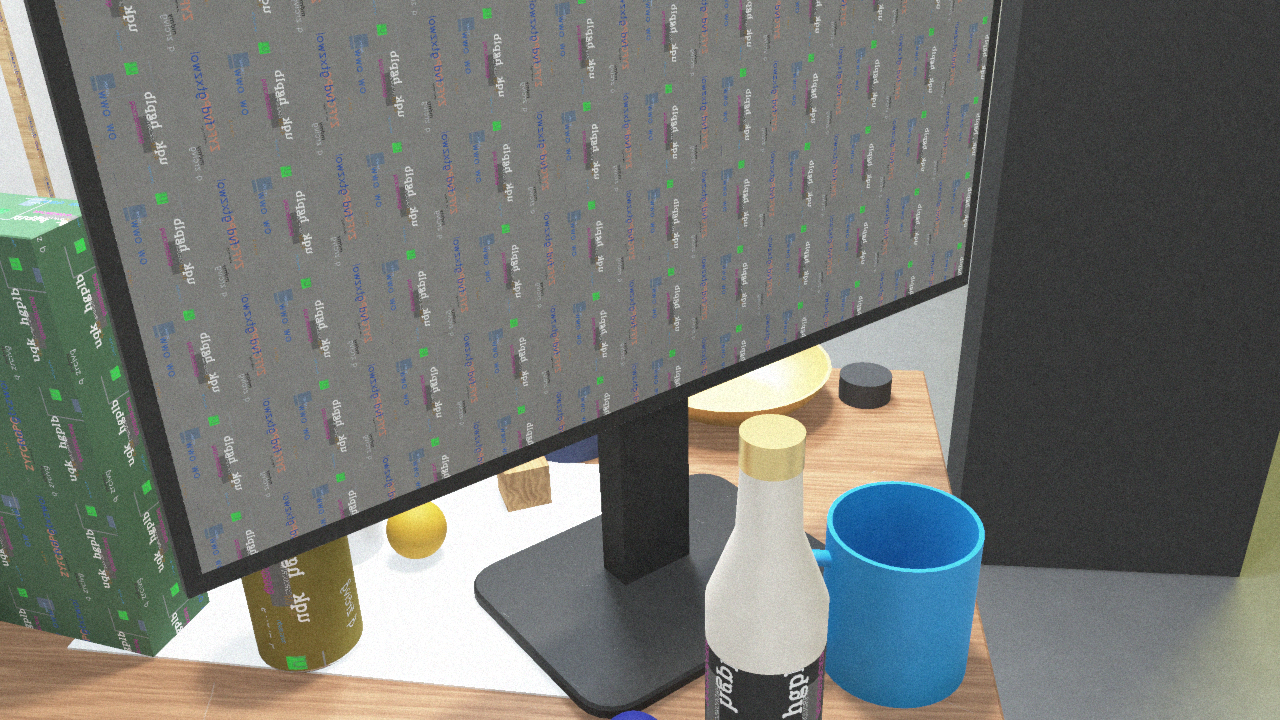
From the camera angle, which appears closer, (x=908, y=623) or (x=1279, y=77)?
(x=908, y=623)

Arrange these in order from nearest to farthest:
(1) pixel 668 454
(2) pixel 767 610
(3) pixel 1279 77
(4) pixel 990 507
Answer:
(2) pixel 767 610, (1) pixel 668 454, (3) pixel 1279 77, (4) pixel 990 507

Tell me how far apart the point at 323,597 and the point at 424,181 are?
0.924ft

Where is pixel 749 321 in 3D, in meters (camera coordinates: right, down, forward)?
(0.070, -0.025, 0.717)

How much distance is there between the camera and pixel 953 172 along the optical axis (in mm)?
790

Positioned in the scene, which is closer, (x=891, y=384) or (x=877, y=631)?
(x=877, y=631)

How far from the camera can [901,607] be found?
24.76 inches

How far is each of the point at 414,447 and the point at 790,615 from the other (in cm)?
21.5

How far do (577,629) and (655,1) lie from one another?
0.384 metres

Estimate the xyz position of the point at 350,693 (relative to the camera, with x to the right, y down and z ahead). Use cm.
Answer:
(-17.7, 20.4, 68.6)

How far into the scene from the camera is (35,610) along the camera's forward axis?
2.403ft

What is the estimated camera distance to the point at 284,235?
508 millimetres

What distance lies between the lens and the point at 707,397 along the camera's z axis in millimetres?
991

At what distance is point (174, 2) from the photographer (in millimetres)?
445

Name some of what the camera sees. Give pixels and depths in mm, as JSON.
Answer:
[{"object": "block", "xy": [526, 485], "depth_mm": 842}, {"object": "monitor", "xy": [501, 261], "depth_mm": 585}]

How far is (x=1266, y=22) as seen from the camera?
157.5 cm

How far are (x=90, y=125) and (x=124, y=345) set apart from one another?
0.095m

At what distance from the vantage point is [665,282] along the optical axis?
661 millimetres
